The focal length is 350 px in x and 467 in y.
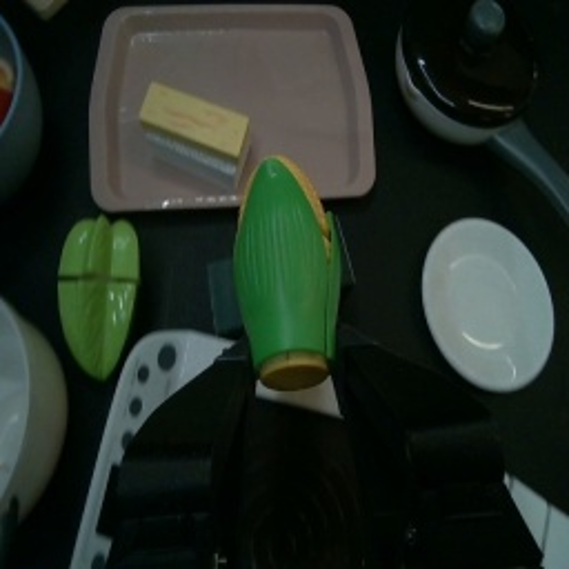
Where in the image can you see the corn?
(290, 274)

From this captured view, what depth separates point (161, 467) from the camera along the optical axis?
0.070 metres

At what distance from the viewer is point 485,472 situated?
0.235ft

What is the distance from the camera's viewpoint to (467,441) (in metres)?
0.072

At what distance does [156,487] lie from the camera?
6.9 cm

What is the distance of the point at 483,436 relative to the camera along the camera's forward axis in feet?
0.237

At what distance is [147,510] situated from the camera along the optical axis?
69 mm

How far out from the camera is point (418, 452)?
0.234ft
